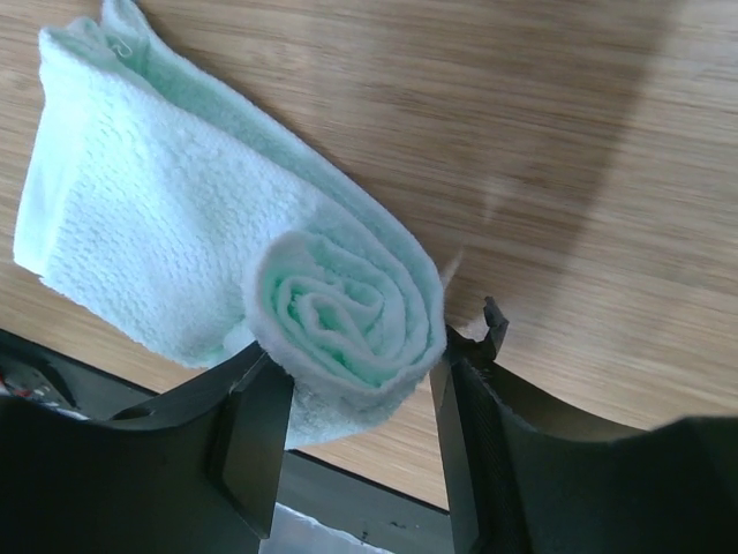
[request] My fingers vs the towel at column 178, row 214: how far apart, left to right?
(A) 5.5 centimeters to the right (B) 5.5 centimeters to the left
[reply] (B) 5.5 centimeters to the left
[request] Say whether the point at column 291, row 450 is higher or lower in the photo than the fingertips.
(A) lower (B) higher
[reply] (A) lower
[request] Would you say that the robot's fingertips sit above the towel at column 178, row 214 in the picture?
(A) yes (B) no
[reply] (B) no
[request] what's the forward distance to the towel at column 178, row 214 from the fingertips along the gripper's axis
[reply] 1.8 centimeters.
